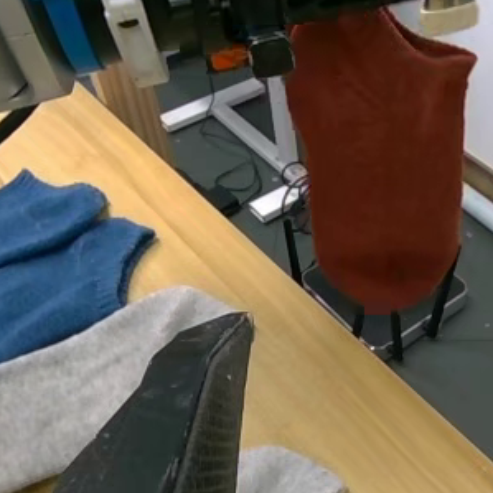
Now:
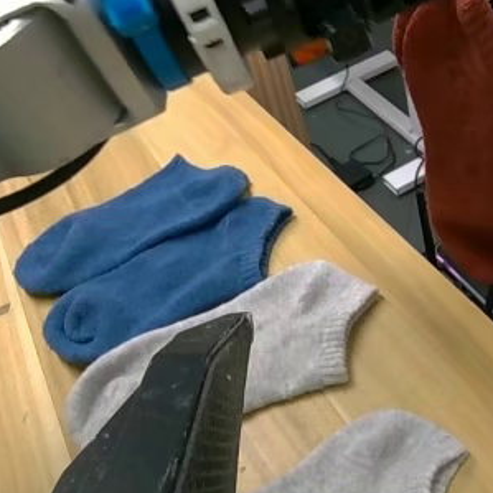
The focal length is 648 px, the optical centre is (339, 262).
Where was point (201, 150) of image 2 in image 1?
[53, 167]
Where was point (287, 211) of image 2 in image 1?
[150, 234]
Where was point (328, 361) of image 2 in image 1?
hidden
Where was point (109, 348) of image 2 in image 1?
out of view
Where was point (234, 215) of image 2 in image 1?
[90, 237]
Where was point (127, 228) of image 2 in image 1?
out of view
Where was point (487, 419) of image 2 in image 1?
[365, 452]
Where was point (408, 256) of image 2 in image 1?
[279, 282]
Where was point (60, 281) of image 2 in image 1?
out of view
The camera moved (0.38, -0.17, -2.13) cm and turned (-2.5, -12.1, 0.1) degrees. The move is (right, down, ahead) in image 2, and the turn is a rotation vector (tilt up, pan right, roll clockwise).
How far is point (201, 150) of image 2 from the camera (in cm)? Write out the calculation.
Match in image 1: (53, 167)
Lens distortion: small
Corrected for the turn = (53, 167) rotated by (2.5, 12.1, -0.1) degrees = (203, 145)
Disparity in y = 145 - 150 = -5 px, too small to triangulate
Estimated depth: about 58.2 cm
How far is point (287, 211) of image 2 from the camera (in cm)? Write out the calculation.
Match in image 1: (150, 234)
Lens distortion: small
Corrected for the turn = (150, 234) rotated by (2.5, 12.1, -0.1) degrees = (292, 207)
Disparity in x = 292 - 287 = 5 px, too small to triangulate
Estimated depth: about 48.8 cm
